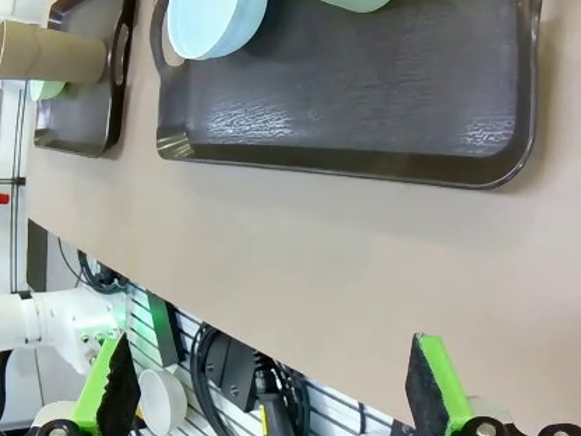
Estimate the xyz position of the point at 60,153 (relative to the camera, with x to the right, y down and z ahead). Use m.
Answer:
(-0.404, -0.114, 0.826)

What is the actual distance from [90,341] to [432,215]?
2.729ft

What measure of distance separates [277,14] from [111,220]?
0.39 m

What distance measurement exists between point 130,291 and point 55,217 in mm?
204

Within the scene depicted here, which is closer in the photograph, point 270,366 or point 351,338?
point 351,338

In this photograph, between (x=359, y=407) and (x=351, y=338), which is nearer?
(x=351, y=338)

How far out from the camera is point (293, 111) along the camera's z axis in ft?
1.27

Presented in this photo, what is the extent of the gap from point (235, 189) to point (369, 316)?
7.01 inches

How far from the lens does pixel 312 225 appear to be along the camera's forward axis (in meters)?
0.39

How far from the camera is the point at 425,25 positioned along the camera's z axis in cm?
30.2

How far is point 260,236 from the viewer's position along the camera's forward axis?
430 millimetres

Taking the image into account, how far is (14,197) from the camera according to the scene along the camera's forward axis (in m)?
3.76

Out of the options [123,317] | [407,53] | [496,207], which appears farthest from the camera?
[123,317]

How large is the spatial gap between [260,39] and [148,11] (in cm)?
24.8

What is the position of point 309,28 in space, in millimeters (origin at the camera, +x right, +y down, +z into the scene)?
(16, -147, 376)

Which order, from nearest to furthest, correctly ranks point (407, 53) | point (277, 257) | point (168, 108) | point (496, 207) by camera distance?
point (496, 207)
point (407, 53)
point (277, 257)
point (168, 108)

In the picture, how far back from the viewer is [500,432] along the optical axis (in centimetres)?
9.9

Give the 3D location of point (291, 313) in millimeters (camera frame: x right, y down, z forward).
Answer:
(1, 77, 405)

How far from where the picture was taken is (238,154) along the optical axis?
16.70 inches

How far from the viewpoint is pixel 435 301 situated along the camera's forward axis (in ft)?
1.01

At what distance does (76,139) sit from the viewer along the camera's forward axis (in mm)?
749

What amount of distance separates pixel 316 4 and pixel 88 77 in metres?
0.43

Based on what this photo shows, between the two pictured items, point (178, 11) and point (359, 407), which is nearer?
point (178, 11)
